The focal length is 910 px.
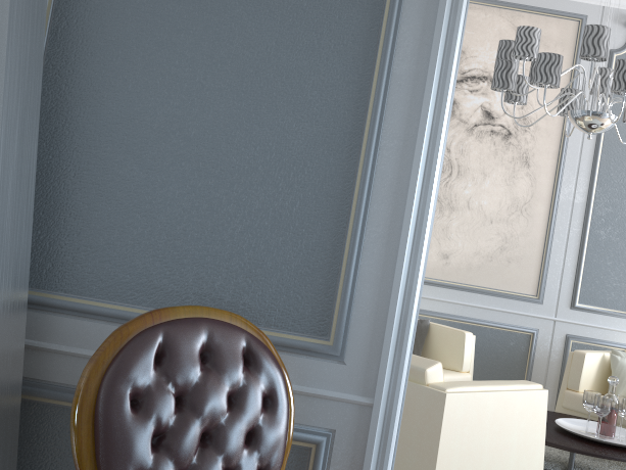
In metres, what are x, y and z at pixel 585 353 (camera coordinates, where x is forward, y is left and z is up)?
(5.03, -1.50, -0.65)

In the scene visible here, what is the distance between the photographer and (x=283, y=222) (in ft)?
6.68

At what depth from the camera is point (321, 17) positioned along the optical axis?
6.65 feet

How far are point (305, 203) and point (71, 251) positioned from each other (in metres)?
0.53

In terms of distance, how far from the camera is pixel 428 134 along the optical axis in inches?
80.3

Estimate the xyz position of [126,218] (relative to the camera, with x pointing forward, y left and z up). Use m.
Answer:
(2.04, 0.42, 0.04)

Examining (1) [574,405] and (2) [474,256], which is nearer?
(1) [574,405]

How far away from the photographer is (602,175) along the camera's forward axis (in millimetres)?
5669

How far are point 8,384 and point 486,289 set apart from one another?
4179mm

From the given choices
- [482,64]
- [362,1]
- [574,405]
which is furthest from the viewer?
[482,64]

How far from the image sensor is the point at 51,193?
6.68 feet

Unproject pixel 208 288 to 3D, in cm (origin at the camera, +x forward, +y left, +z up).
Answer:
(204, 23, -12)

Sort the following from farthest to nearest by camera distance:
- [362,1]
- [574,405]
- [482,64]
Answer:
1. [482,64]
2. [574,405]
3. [362,1]

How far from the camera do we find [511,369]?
5.70m

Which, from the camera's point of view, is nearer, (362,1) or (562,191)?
(362,1)

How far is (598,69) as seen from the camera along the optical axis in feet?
15.3

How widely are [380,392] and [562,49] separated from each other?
4.18 metres

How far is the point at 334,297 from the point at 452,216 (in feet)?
12.3

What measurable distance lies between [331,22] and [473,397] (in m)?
1.62

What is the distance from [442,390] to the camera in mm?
3092

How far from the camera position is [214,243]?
6.68 feet

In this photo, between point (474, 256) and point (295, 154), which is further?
point (474, 256)

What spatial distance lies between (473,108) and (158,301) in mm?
3980
